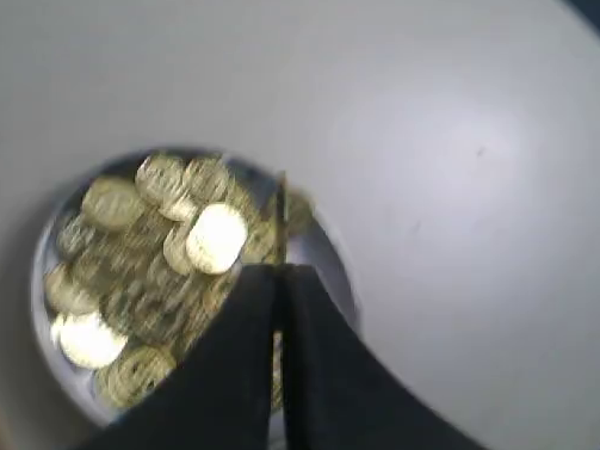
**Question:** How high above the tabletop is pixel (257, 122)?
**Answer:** 0.0cm

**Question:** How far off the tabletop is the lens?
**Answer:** 33.2cm

